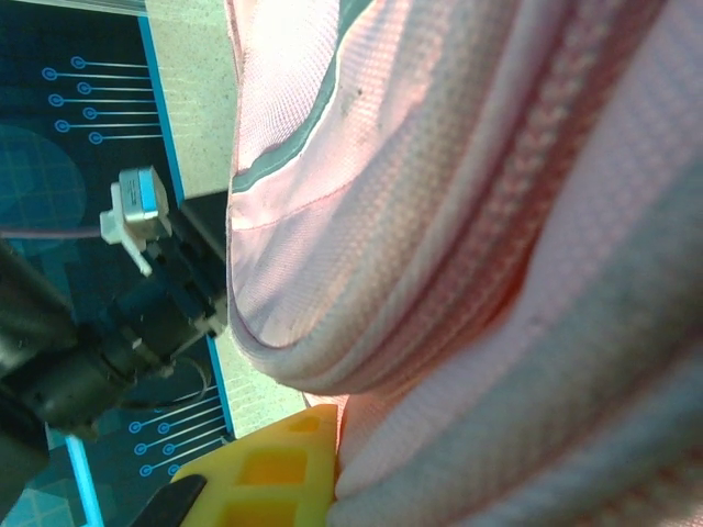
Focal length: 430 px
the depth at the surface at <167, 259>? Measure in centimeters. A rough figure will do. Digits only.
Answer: 27
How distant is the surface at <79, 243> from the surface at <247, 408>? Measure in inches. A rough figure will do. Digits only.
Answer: 14
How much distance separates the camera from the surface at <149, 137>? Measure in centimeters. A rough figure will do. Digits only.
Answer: 69
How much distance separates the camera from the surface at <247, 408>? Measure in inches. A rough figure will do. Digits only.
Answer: 24
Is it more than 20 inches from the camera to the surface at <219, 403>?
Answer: yes
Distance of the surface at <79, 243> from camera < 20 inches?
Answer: no
